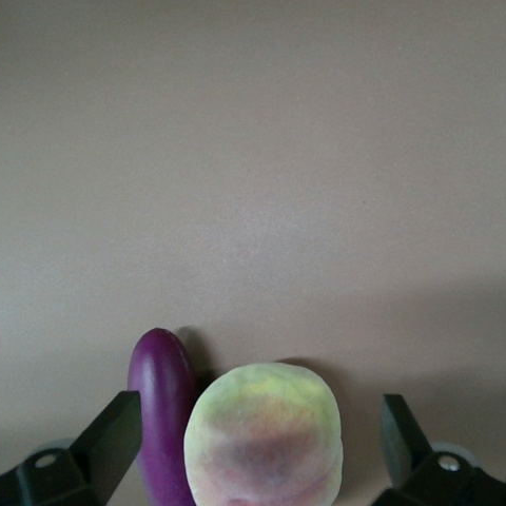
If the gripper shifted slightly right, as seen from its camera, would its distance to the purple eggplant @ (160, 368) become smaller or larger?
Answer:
larger
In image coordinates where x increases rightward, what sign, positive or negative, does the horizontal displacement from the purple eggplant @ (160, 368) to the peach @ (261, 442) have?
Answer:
positive
